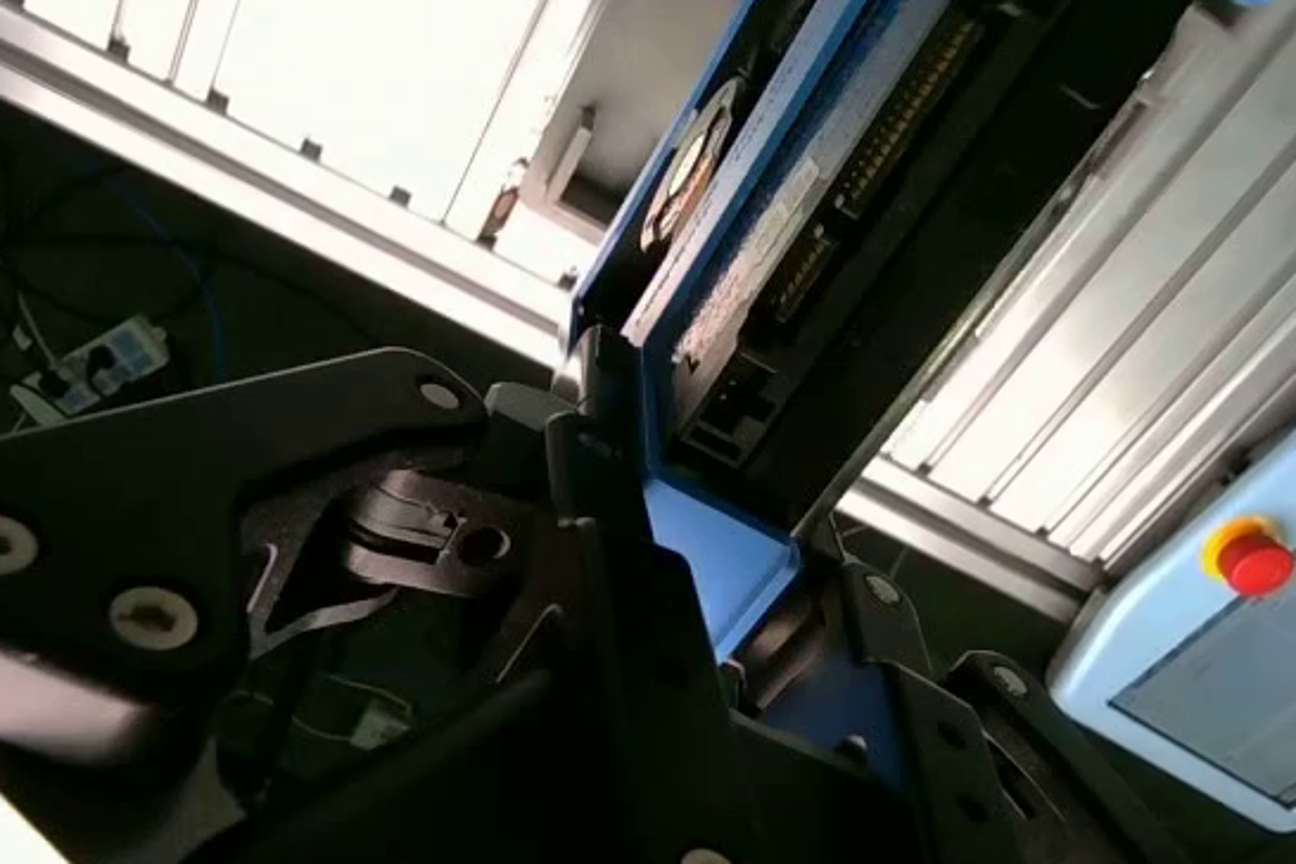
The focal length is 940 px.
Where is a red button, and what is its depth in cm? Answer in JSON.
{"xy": [1256, 563], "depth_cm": 43.1}
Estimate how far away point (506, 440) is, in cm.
11.9
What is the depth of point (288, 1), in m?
0.36
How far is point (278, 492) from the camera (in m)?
0.09
